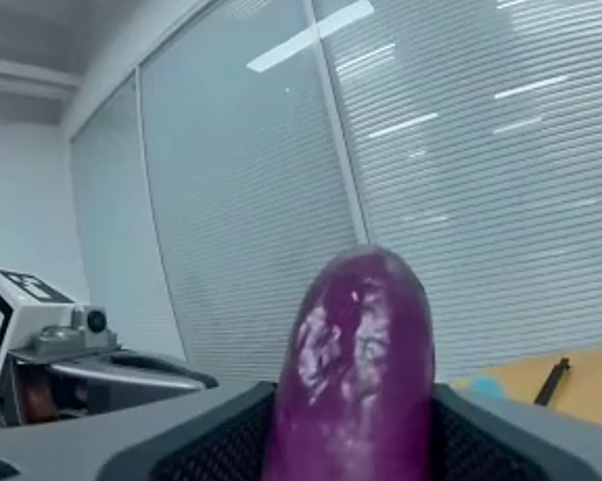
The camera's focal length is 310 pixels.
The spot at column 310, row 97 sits 104.7 cm from the camera.
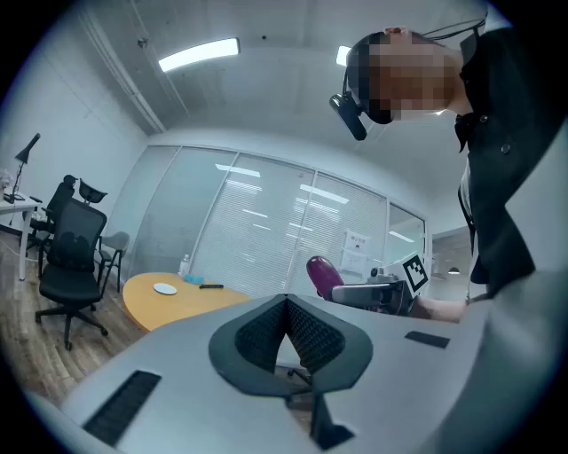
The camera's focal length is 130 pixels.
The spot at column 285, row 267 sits 137.1 cm from the camera.
